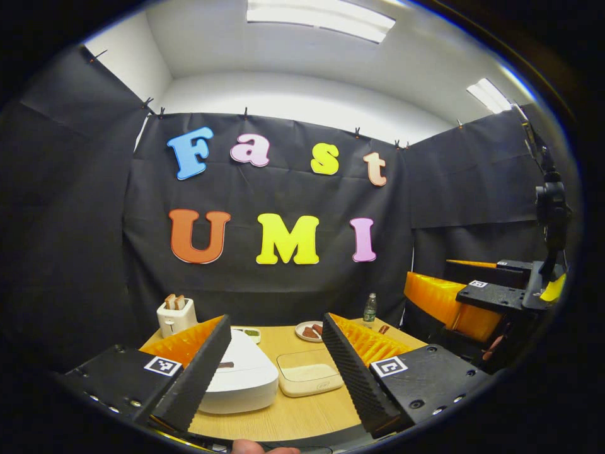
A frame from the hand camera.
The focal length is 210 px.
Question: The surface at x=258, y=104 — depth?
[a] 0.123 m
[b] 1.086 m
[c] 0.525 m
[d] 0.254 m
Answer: b

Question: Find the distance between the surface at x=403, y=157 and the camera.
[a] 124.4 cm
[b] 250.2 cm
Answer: a

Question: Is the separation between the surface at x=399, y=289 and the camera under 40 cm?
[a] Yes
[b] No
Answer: b

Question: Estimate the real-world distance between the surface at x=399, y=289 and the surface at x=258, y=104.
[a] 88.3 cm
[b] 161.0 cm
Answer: b

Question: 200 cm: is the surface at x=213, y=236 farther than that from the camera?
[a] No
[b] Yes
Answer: a

